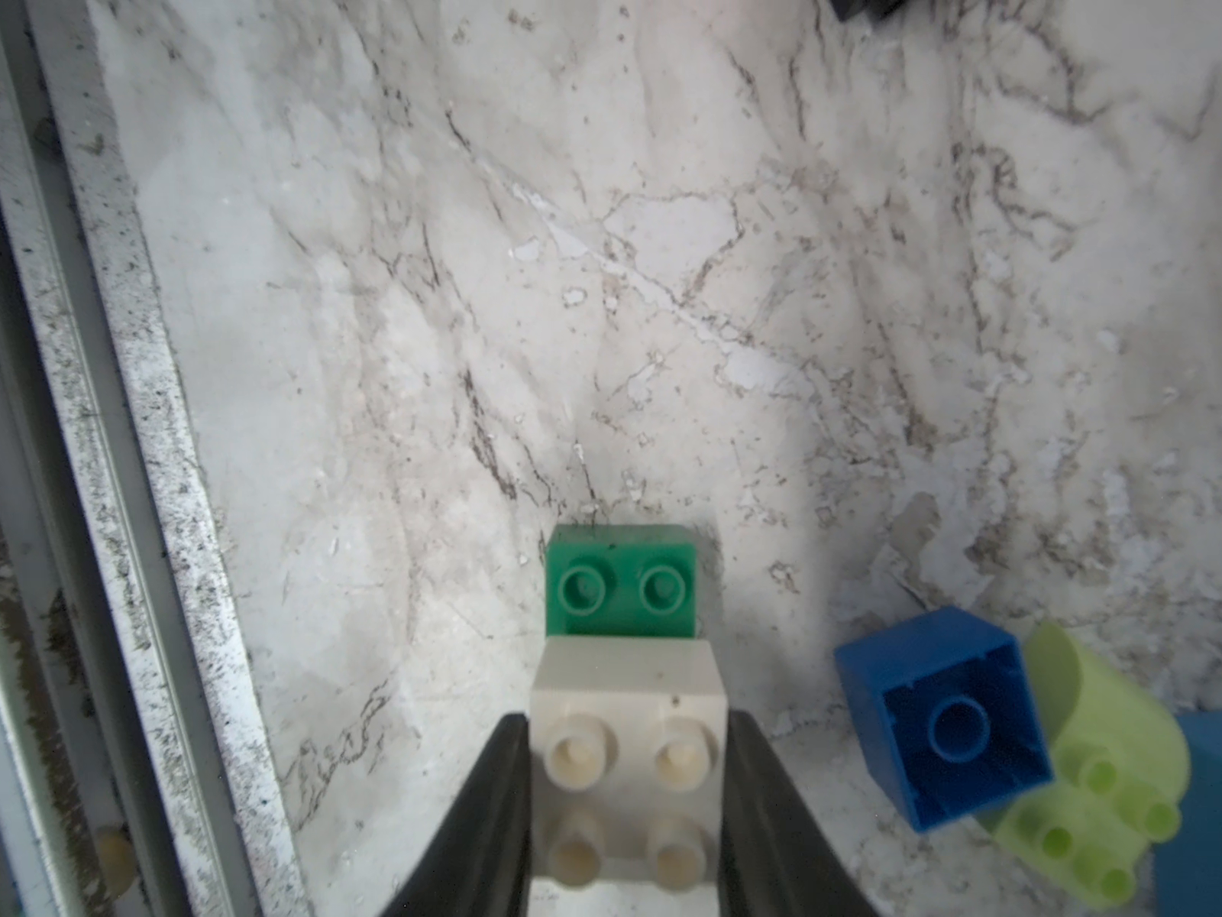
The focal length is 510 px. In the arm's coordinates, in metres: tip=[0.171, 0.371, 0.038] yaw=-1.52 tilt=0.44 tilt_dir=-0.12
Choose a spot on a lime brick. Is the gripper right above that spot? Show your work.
Lime brick: at (1084, 826)
Where the gripper would land: (615, 748)
Gap right in the image ≈ 0.103 m
Gap up in the image ≈ -0.025 m
Image right, in the arm's axes = (cos(yaw), sin(yaw)) = (cos(-1.52), sin(-1.52)) = (0.051, -0.999)
Image up, in the arm's axes = (-sin(yaw), cos(yaw)) = (0.999, 0.051)
Move = gap right * image right + gap up * image up = 0.103 * (0.051, -0.999) + (-0.025) * (0.999, 0.051) = (-0.020, -0.104) m
Target = tip + move = (0.171, 0.371) + (-0.020, -0.104) = (0.151, 0.267) m
Length of the move = sqrt((-0.020)^2 + (-0.104)^2) = 0.106 m
Lined up (within 0.02 m)? 0.106 >= 0.02, so no
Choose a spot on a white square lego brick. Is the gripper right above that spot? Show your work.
White square lego brick: at (626, 708)
Where the gripper would land: (615, 748)
Gap right in the image ≈ 0.001 m
Gap up in the image ≈ 0.014 m
Image right, in the arm's axes = (cos(yaw), sin(yaw)) = (cos(-1.52), sin(-1.52)) = (0.051, -0.999)
Image up, in the arm's axes = (-sin(yaw), cos(yaw)) = (0.999, 0.051)
Move = gap right * image right + gap up * image up = 0.001 * (0.051, -0.999) + 0.014 * (0.999, 0.051) = (0.014, 0.000) m
Target = tip + move = (0.171, 0.371) + (0.014, 0.000) = (0.185, 0.371) m
Length of the move = sqrt(0.014^2 + 0.000^2) = 0.014 m
Lined up (within 0.02 m)? 0.014 < 0.02, so yes
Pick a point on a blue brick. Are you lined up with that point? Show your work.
Blue brick: at (937, 689)
Where the gripper would land: (615, 748)
Gap right in the image ≈ 0.071 m
Gap up in the image ≈ 0.002 m
Image right, in the arm's axes = (cos(yaw), sin(yaw)) = (cos(-1.52), sin(-1.52)) = (0.051, -0.999)
Image up, in the arm's axes = (-sin(yaw), cos(yaw)) = (0.999, 0.051)
Move = gap right * image right + gap up * image up = 0.071 * (0.051, -0.999) + 0.002 * (0.999, 0.051) = (0.006, -0.071) m
Target = tip + move = (0.171, 0.371) + (0.006, -0.071) = (0.177, 0.300) m
Length of the move = sqrt(0.006^2 + (-0.071)^2) = 0.071 m
Lined up (within 0.02 m)? 0.071 >= 0.02, so no
